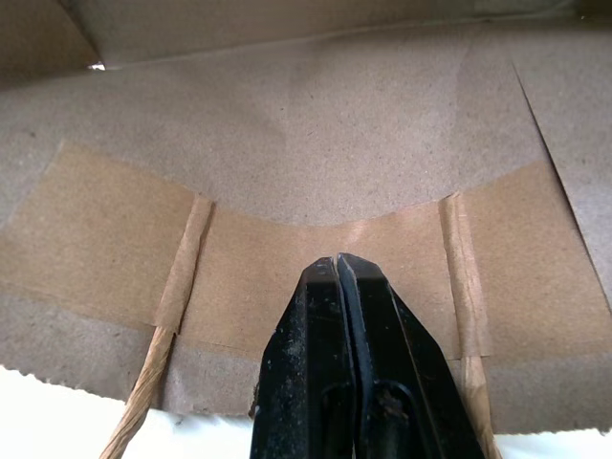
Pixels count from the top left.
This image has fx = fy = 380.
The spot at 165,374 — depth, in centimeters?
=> Roughly 9.5 centimeters
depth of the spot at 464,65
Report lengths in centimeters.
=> Roughly 14.7 centimeters
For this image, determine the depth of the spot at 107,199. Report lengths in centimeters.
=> Roughly 12.1 centimeters
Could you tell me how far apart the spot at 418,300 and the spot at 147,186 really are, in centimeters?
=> Roughly 9.5 centimeters
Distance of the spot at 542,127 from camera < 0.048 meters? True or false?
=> False
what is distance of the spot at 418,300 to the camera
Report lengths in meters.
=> Roughly 0.099 meters
